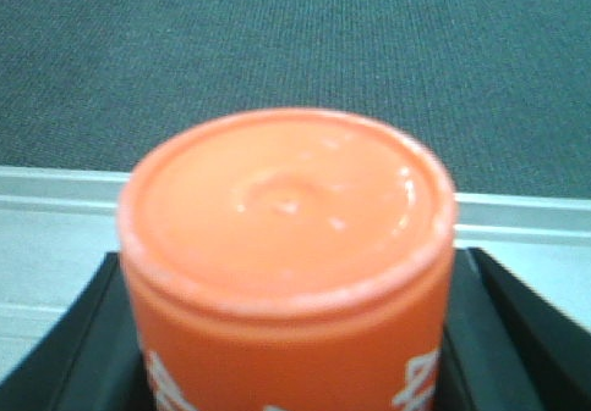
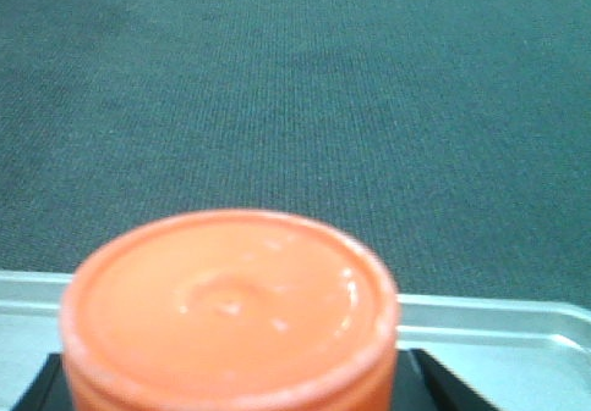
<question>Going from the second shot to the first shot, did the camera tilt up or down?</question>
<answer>down</answer>
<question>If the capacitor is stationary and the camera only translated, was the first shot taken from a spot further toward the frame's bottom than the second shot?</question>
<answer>yes</answer>
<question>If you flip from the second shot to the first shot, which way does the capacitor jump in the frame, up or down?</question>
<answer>up</answer>
